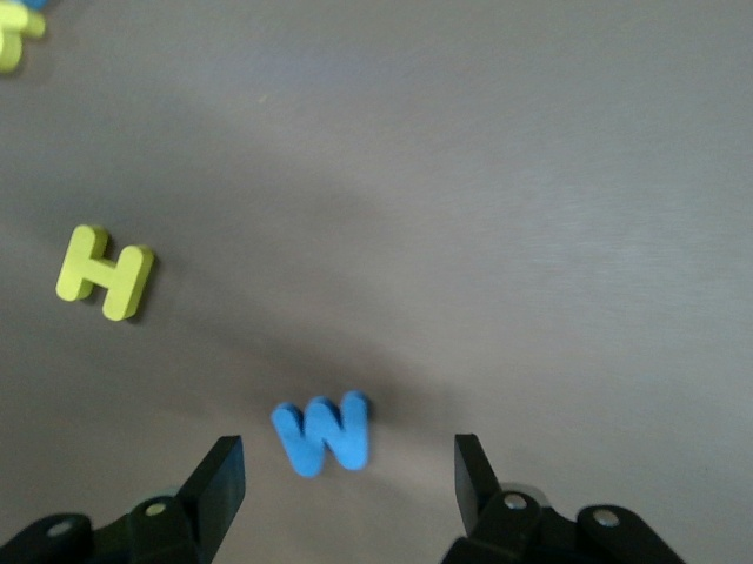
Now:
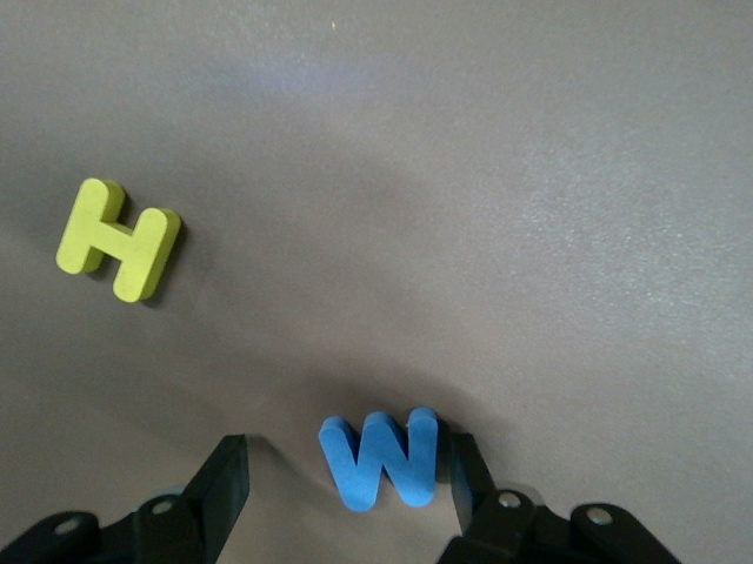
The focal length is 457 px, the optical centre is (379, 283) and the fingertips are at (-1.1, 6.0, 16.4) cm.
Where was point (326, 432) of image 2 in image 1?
[277, 415]
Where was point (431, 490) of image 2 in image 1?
[363, 456]
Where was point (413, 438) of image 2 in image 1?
[348, 415]
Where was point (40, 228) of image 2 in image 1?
[41, 265]
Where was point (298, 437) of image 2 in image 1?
[254, 420]
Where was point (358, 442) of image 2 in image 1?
[304, 421]
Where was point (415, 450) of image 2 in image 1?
[350, 425]
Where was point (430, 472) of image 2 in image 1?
[361, 442]
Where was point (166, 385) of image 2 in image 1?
[148, 386]
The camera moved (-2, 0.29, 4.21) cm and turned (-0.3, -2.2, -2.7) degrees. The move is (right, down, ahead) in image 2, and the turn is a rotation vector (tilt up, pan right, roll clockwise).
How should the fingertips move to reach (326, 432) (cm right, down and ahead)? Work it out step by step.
Same point in image 1: (277, 415)
Lens distortion: small
With the camera's turn undone = (277, 415) rotated by (0.3, 2.2, 2.7) degrees = (289, 407)
Disparity in x = 289 - 326 = -37 px
Pixels from centre = 289 - 379 = -90 px
Depth = (focal length · move right - pixels from centre · move ahead) / disparity = (457 · (-2) - (-90) · 4.21) / (-37) = (-914 - (-378.9)) / (-37) = -535.1 / (-37) = 14.5 cm
Right of the camera = (x - centre x) · depth / focal length = (326 - 379) · 14.5 / 457 = -1.7 cm
Down from the camera = (y - centre y) · depth / focal length = (432 - 283) · 14.5 / 457 = 4.7 cm
From the fingertips = (right, down, depth) - fingertips = (-1.7, 4.7, 14.5) - (-1.1, 6.0, 16.4) = (-0.6, -1.3, -1.9) cm
Is that point where the fingertips would close? maybe
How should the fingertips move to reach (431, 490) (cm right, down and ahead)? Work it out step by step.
Same point in image 1: (363, 456)
Lens distortion: small
With the camera's turn undone = (363, 456) rotated by (0.3, 2.2, 2.7) degrees = (373, 453)
Disparity in x = 373 - 431 = -58 px
Pixels from centre = 373 - 379 = -6 px
Depth = (focal length · move right - pixels from centre · move ahead) / disparity = (457 · (-2) - (-6) · 4.21) / (-58) = (-914 - (-25.26)) / (-58) = -888.74 / (-58) = 15.3 cm
Right of the camera = (x - centre x) · depth / focal length = (431 - 379) · 15.3 / 457 = 1.7 cm
Down from the camera = (y - centre y) · depth / focal length = (490 - 283) · 15.3 / 457 = 6.9 cm
From the fingertips = (right, down, depth) - fingertips = (1.7, 6.9, 15.3) - (-1.1, 6.0, 16.4) = (2.8, 0.9, -1.1) cm
Is that point where the fingertips would close? maybe
